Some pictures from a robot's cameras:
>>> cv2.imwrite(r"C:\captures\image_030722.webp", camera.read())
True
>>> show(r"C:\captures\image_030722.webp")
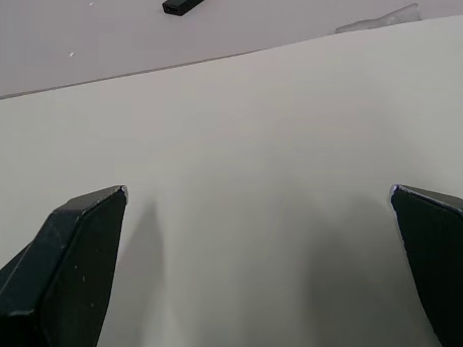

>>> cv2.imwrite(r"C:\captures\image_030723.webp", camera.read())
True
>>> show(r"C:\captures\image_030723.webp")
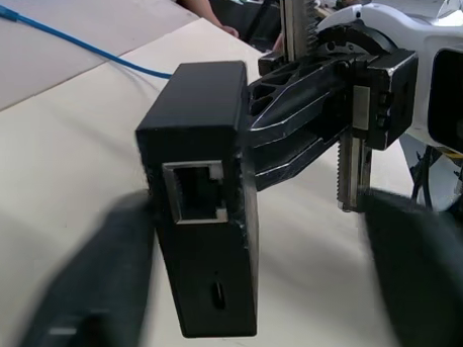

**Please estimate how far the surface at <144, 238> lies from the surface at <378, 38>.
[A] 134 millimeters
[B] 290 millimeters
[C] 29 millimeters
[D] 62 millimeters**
A

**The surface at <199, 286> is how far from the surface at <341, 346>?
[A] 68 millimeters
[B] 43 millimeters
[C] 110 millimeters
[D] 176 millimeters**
D

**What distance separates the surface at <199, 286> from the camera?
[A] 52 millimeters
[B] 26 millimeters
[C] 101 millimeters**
C

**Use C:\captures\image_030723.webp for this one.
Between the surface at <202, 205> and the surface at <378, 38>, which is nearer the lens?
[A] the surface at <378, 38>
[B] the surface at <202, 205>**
B

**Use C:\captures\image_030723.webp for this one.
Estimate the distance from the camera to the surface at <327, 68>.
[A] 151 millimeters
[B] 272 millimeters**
A

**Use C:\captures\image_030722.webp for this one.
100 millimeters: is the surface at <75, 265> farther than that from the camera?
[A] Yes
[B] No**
B

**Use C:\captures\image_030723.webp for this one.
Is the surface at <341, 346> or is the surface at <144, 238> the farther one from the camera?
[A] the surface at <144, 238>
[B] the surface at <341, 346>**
B

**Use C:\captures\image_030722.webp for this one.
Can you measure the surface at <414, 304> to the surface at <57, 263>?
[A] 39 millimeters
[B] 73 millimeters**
B

